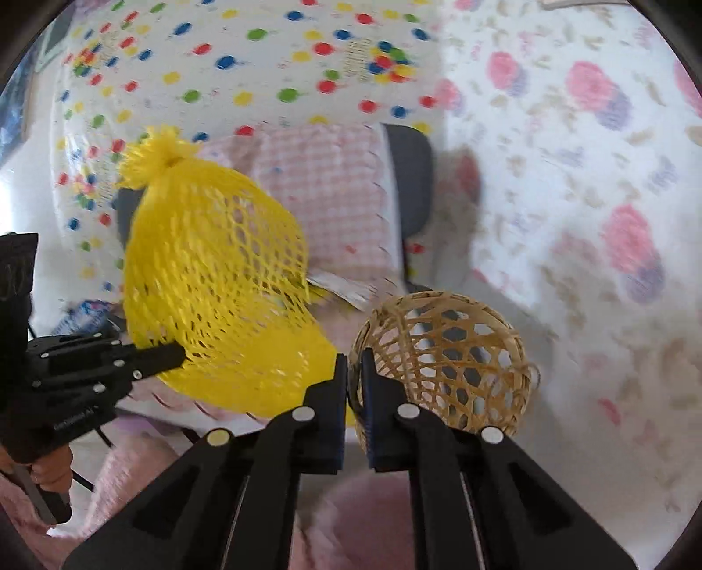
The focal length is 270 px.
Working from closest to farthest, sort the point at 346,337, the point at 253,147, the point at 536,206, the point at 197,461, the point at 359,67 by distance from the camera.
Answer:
the point at 197,461 < the point at 346,337 < the point at 536,206 < the point at 253,147 < the point at 359,67

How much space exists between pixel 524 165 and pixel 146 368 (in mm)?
670

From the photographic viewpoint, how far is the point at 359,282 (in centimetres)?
56.2

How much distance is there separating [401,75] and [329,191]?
0.452 meters

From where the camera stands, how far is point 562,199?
36.6 cm

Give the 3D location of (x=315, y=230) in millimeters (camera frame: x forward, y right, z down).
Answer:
(560, -73, -138)

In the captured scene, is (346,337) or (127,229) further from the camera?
(127,229)

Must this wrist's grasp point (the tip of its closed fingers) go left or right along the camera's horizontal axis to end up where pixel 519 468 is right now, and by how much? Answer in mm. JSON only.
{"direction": "right", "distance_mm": 45}

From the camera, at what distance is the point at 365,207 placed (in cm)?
54.0

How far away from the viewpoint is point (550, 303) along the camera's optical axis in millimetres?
433

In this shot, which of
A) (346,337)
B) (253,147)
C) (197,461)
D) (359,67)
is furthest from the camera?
(359,67)

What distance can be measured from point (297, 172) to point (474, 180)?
0.460 metres

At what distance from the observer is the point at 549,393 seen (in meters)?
0.426

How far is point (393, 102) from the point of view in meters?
0.611

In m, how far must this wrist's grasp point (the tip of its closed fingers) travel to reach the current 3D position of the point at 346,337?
0.270

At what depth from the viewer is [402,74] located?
0.566 meters

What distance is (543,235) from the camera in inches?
17.08

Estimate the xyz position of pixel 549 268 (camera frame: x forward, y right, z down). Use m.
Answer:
(0.429, 0.395, -0.055)

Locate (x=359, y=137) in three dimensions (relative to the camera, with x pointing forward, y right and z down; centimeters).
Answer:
(49.9, 1.9, -33.4)

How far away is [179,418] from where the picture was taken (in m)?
0.272

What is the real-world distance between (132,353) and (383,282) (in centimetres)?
48.4

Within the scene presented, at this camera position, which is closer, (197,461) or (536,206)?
(197,461)

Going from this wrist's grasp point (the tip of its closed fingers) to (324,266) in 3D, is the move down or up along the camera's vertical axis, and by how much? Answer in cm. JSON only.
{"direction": "up", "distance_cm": 10.2}

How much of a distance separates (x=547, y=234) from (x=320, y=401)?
54.4cm

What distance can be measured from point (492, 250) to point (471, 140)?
30.7cm

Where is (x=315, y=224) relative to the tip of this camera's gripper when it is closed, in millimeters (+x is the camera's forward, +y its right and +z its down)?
(424, -74, -186)

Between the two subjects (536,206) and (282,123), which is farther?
(282,123)
